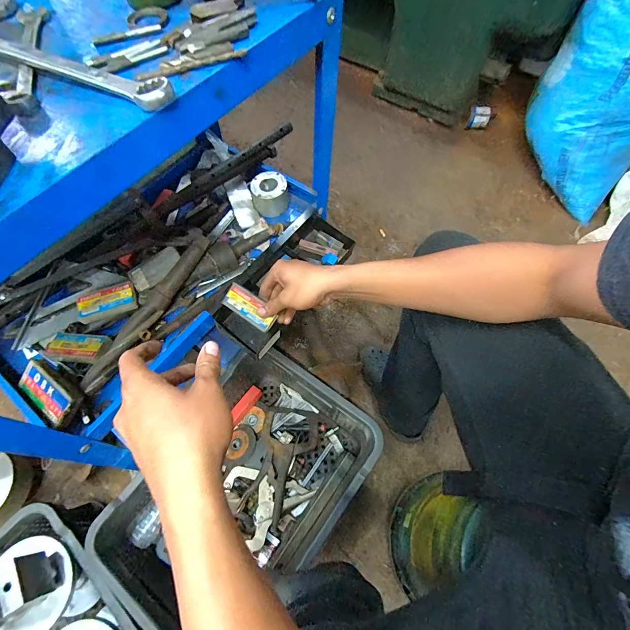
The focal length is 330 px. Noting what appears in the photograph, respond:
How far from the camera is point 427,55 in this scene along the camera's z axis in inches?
50.80

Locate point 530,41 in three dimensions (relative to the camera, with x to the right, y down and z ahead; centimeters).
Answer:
(67.8, -86.2, 115.9)

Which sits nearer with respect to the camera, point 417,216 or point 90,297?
point 90,297

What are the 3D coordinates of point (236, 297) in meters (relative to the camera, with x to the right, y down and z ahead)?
(-0.124, -0.024, 0.501)

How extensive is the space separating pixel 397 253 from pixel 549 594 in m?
0.95

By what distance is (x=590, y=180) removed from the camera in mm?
1149

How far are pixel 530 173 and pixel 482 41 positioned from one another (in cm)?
45.9

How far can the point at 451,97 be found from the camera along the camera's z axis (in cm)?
137.4

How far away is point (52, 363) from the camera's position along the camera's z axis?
528 millimetres

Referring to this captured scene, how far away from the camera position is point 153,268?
1.913ft

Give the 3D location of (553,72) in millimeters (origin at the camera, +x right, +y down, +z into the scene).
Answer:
(763, -778, 1180)

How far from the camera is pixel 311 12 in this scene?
0.40m

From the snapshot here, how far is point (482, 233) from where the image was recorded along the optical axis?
116.6 cm

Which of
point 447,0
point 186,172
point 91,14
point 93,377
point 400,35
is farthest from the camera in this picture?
point 400,35

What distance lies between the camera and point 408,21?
127.4cm

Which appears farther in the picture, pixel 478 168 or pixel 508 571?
pixel 478 168

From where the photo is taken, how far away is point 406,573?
24.78 inches

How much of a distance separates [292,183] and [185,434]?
0.61 meters

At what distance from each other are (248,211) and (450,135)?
1200 millimetres

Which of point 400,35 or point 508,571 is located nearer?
point 508,571

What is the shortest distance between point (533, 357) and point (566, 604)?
249mm

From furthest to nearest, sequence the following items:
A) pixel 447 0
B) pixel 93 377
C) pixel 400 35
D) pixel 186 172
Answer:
1. pixel 400 35
2. pixel 447 0
3. pixel 186 172
4. pixel 93 377

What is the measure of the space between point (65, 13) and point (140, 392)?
48.6 centimetres
